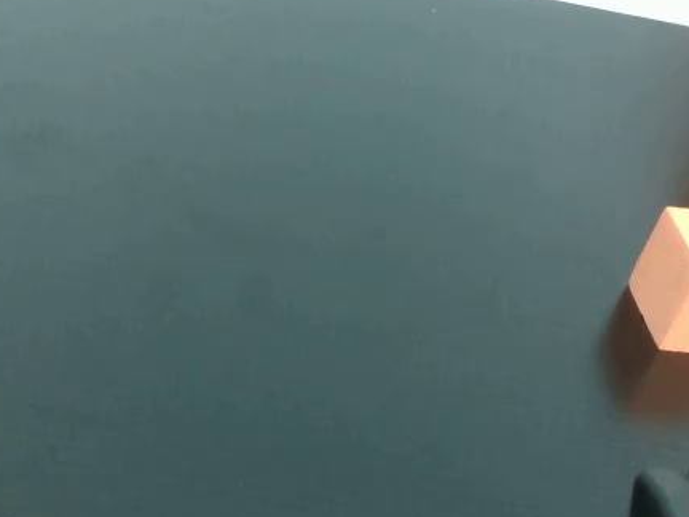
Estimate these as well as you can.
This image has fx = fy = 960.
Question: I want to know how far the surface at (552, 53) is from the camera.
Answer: around 51.8 centimeters

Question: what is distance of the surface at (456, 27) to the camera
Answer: around 52.0 centimeters

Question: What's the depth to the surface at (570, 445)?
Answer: around 29.5 centimeters

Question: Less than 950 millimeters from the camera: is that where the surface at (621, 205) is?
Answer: yes

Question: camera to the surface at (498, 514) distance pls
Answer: around 26.9 centimeters

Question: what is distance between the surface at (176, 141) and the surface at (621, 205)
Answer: around 18.7 centimeters

